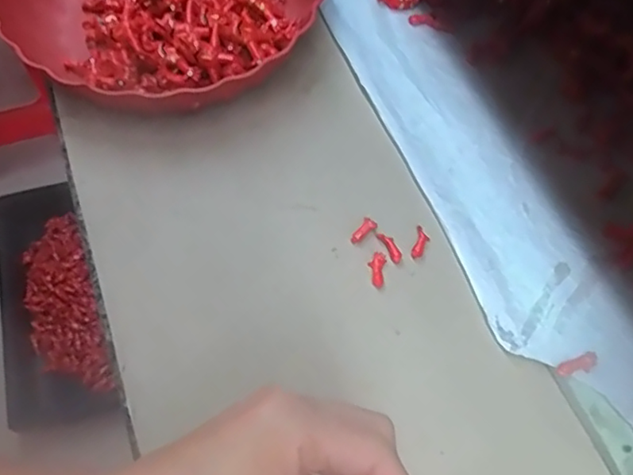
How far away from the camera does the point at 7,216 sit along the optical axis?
112.5 cm

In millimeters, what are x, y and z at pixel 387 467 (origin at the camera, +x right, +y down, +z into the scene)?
(26, 84, 216)

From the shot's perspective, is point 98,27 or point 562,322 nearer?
point 562,322

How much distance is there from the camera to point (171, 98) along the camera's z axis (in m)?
0.397

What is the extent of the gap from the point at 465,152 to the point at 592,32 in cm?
14.9

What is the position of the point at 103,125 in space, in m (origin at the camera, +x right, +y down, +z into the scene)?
(-0.151, -0.080, 0.418)

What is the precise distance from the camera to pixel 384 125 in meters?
0.436

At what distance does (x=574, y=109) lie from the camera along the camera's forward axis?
1.417 ft

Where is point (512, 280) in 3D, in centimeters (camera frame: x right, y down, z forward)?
(12.4, 2.7, 37.6)

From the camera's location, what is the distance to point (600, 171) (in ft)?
1.349

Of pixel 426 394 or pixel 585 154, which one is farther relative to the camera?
pixel 585 154

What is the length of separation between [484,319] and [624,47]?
0.242 metres

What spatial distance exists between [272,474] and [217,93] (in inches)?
10.96

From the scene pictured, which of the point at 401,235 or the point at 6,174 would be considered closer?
the point at 401,235

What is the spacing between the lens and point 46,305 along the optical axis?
106.5 cm

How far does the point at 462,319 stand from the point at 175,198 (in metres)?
0.205

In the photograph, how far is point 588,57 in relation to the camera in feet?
1.464

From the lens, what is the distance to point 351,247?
1.299ft

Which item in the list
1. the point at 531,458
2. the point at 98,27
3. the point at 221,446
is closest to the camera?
the point at 221,446

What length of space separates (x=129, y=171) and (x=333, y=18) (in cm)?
20.6

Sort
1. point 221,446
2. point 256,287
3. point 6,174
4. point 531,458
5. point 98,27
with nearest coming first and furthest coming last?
point 221,446, point 531,458, point 256,287, point 98,27, point 6,174

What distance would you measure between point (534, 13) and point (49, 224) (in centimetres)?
98.3

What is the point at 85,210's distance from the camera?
0.398 m
